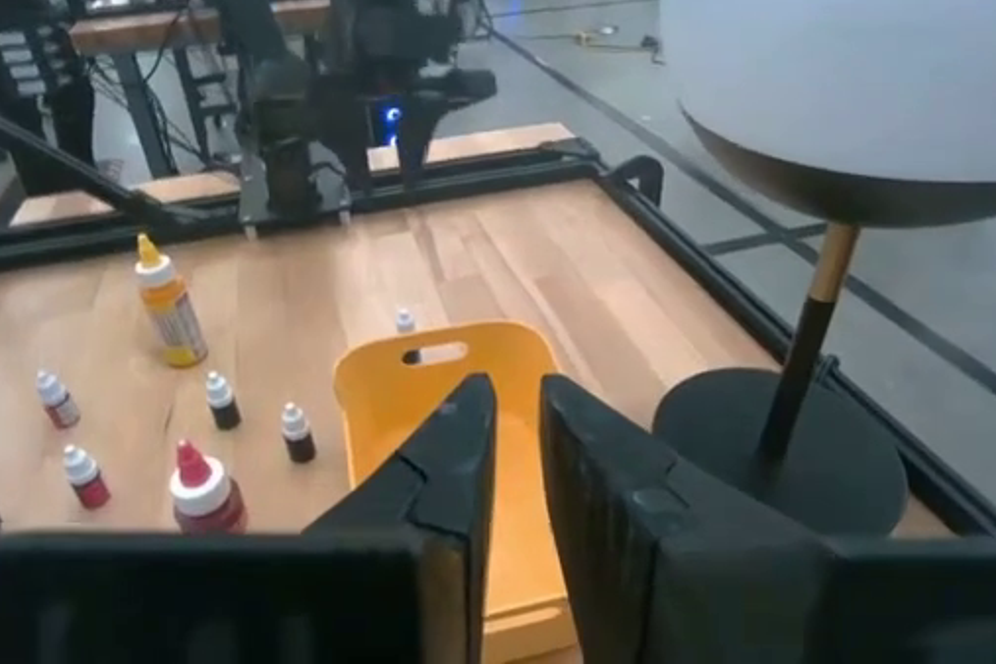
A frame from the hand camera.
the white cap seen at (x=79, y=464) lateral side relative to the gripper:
Left
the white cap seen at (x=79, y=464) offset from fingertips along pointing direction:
25.3 cm
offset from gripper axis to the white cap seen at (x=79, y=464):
25.6 cm left / 18.6 cm down
